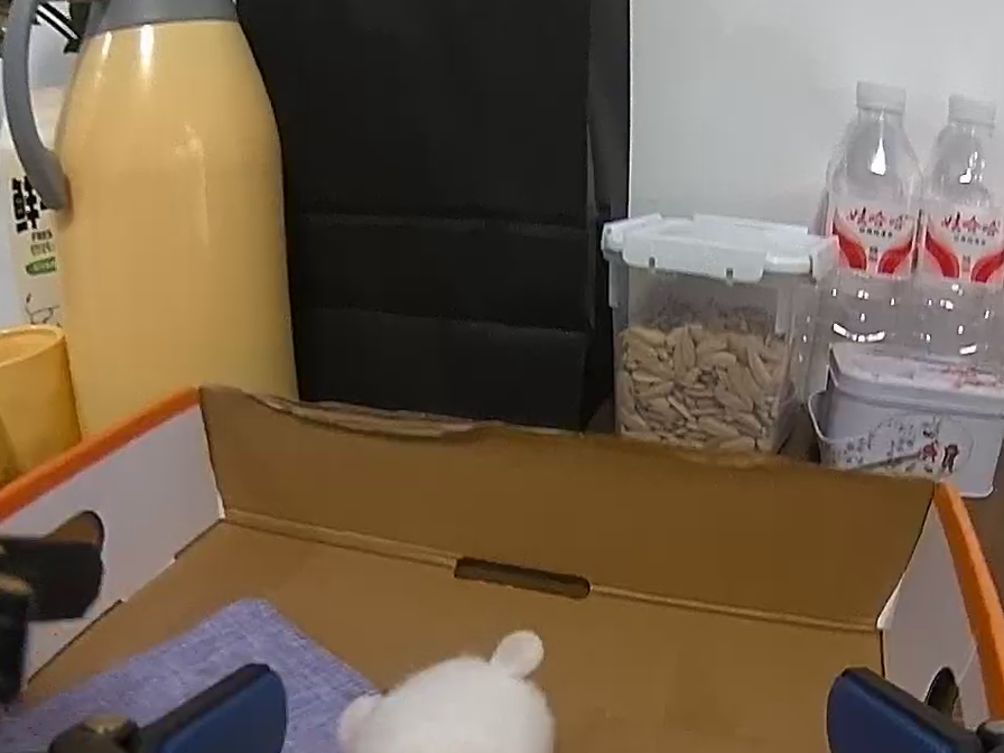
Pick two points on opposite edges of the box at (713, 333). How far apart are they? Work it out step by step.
Physical span ≈ 10.9 cm
Edge pixels: (615, 323), (809, 343)
Span in pixels = sqrt((809 - 615)^2 + (343 - 323)^2) = 195 px
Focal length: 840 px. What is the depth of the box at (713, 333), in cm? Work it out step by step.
Distance = focal length * physical span / span in pixels = 840 * 10.9 / 195 = 47.0 cm
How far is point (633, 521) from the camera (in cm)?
32.4
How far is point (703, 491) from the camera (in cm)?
31.1
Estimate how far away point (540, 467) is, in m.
0.33
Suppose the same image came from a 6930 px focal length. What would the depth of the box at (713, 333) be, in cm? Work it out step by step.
Distance = focal length * physical span / span in pixels = 6930 * 10.9 / 195 = 387.4 cm
